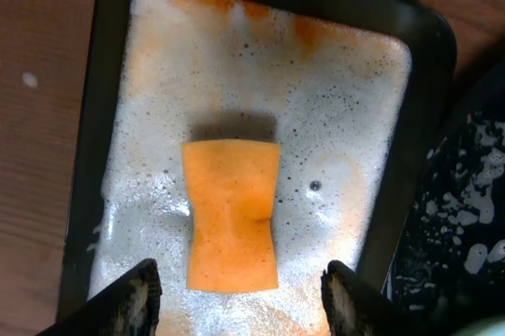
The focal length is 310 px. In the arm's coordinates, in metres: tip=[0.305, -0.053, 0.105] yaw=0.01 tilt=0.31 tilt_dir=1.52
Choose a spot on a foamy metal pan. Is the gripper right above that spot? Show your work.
Foamy metal pan: pixel (242, 70)
Where the gripper would land: (236, 208)
Gap right in the image ≈ 0.004 m
Gap up in the image ≈ 0.080 m
Image right, in the arm's axes = (cos(yaw), sin(yaw)) = (cos(0.01), sin(0.01)) = (1.000, 0.010)
Image up, in the arm's axes = (-sin(yaw), cos(yaw)) = (-0.010, 1.000)
Move = gap right × image right + gap up × image up = 0.004 × (1.000, 0.010) + 0.080 × (-0.010, 1.000) = (0.003, 0.080) m
Goal = tip + move = (0.305, -0.053) + (0.003, 0.080) = (0.308, 0.027) m
Length of the move = √(0.003² + 0.080²) = 0.080 m
Lined up (within 0.02 m)? 0.080 ≥ 0.02, so no
